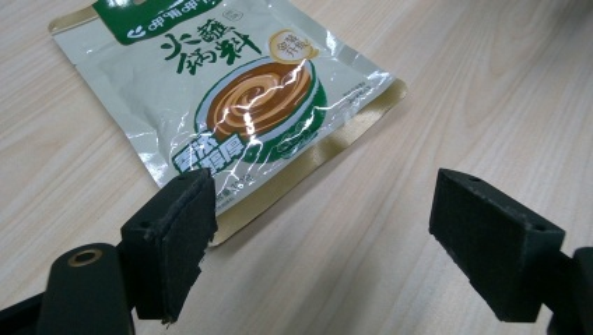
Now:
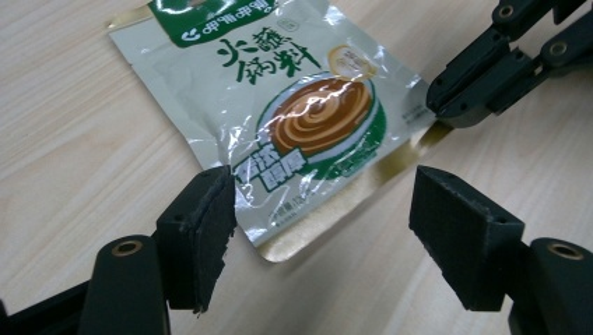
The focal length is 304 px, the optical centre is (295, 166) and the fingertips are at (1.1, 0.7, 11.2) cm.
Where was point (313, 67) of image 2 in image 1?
[254, 53]
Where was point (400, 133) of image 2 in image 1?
[342, 111]
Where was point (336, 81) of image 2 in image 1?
[275, 65]
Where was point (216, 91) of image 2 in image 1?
[156, 84]
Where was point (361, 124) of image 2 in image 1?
[300, 106]
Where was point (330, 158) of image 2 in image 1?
[269, 141]
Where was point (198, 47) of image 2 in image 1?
[142, 43]
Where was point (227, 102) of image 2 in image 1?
[167, 94]
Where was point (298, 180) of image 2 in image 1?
[237, 165]
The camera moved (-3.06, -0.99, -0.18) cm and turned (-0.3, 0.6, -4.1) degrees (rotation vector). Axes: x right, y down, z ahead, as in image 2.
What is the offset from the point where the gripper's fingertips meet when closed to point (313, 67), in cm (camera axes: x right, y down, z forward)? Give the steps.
Match in image 1: (254, 53)
Lens distortion: small
With the camera's turn undone = (254, 53) rotated by (0.3, -0.6, 4.1) degrees = (259, 48)
Disparity in x = 259 - 313 = -54 px
Pixels from centre = 259 - 295 = -36 px
Depth = (focal length * move right - pixels from centre * move ahead) / disparity = (304 * (-3.06) - (-36) * (-0.18)) / (-54) = (-930.24 - 6.48) / (-54) = -936.72 / (-54) = 17.3 cm
Right of the camera = (x - centre x) * depth / focal length = (313 - 295) * 17.3 / 304 = 1.0 cm
Down from the camera = (y - centre y) * depth / focal length = (67 - 166) * 17.3 / 304 = -5.6 cm
Offset = (right, down, depth) - fingertips = (1.0, -5.6, 17.3) - (1.1, 0.7, 11.2) = (-0.1, -6.3, 6.1) cm
Between the fingers? no
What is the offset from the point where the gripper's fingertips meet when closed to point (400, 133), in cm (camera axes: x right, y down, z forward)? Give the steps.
Match in image 1: (342, 111)
Lens distortion: small
With the camera's turn undone = (342, 111) rotated by (0.3, -0.6, 4.1) degrees = (343, 113)
Disparity in x = 343 - 400 = -57 px
Pixels from centre = 343 - 295 = 48 px
Depth = (focal length * move right - pixels from centre * move ahead) / disparity = (304 * (-3.06) - 48 * (-0.18)) / (-57) = (-930.24 - (-8.64)) / (-57) = -921.6 / (-57) = 16.2 cm
Right of the camera = (x - centre x) * depth / focal length = (400 - 295) * 16.2 / 304 = 5.6 cm
Down from the camera = (y - centre y) * depth / focal length = (133 - 166) * 16.2 / 304 = -1.8 cm
Offset = (right, down, depth) - fingertips = (5.6, -1.8, 16.2) - (1.1, 0.7, 11.2) = (4.5, -2.5, 5.0) cm
Between the fingers? no
